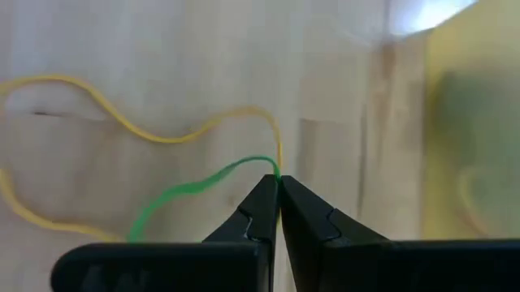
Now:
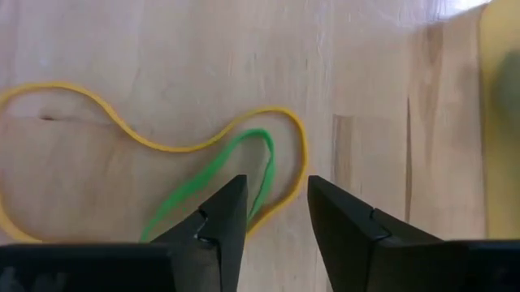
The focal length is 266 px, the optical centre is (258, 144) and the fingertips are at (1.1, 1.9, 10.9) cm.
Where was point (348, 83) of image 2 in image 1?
[313, 92]
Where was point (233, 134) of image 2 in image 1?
[216, 128]
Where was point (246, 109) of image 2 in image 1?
[226, 107]
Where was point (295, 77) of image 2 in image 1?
[268, 83]
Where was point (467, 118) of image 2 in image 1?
[413, 123]
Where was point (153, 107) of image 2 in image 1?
[141, 102]
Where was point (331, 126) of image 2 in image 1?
[297, 129]
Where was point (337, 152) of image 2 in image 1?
[303, 151]
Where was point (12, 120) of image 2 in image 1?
[11, 114]
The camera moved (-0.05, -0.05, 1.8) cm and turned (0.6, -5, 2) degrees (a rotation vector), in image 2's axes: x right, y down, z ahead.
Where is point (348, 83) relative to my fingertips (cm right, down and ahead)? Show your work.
Match in image 1: (313, 92)
Lens distortion: small, but the parallax is too slight for a reliable depth
Depth ≈ 13.0 cm
Right of the camera = (x - centre x) × depth / focal length = (348 - 258) × 13.0 / 266 = 4.4 cm
Down from the camera = (y - centre y) × depth / focal length = (83 - 144) × 13.0 / 266 = -3.0 cm
Offset = (right, down, depth) - fingertips = (4.4, -3.0, 13.0) - (1.1, 1.9, 10.9) = (3.3, -4.9, 2.1) cm
Between the fingers? no
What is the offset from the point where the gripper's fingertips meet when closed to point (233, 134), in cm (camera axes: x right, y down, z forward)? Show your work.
Match in image 1: (216, 128)
Lens distortion: small
Without the rotation = (216, 128) rotated by (-0.6, 5, -2) degrees = (239, 132)
Parallax in x = 239 - 233 = 6 px, too small to triangulate
Depth ≈ 11.5 cm
Right of the camera = (x - centre x) × depth / focal length = (233 - 258) × 11.5 / 266 = -1.1 cm
Down from the camera = (y - centre y) × depth / focal length = (134 - 144) × 11.5 / 266 = -0.4 cm
Offset = (right, down, depth) - fingertips = (-1.1, -0.4, 11.5) - (1.1, 1.9, 10.9) = (-2.2, -2.3, 0.6) cm
Between the fingers? no
